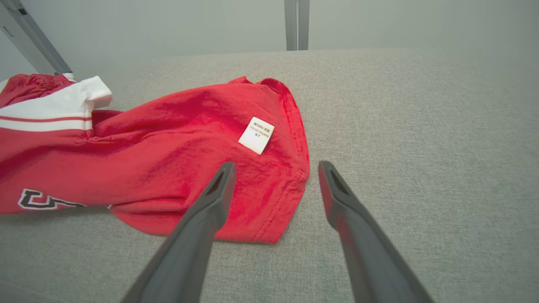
The width across the white care label at [255, 137] works out to 25 millimeters.
